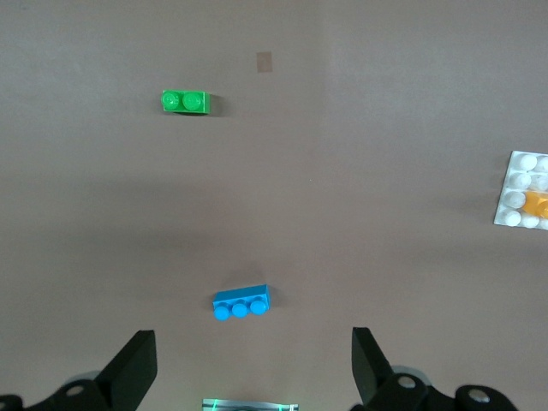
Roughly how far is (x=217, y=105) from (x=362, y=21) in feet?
0.84

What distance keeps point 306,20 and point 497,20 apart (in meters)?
0.29

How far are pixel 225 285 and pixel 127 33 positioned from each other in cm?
44.6

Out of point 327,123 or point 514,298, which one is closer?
point 327,123

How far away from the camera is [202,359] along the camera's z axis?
653 mm

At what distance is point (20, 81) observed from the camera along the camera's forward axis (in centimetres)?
52.7

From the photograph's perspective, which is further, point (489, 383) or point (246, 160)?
point (489, 383)

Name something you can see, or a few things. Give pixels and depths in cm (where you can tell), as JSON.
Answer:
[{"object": "base plate", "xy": [516, 189], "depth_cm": 55.4}, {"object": "blue brick", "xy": [241, 302], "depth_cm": 57.4}, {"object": "yellow brick", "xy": [538, 205]}]

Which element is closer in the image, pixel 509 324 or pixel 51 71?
pixel 51 71

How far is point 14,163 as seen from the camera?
56.0 cm

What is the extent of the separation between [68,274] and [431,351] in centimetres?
70.5

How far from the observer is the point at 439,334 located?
0.63 meters

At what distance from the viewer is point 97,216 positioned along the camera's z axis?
0.58 meters

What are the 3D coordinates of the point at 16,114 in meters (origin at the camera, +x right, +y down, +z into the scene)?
(-0.426, -0.156, 0.540)

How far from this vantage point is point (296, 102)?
1.741ft

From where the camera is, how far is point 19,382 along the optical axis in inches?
26.36

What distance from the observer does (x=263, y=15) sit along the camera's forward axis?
1.643ft

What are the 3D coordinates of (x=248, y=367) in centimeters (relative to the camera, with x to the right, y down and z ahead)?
(-5.6, 31.5, 65.7)
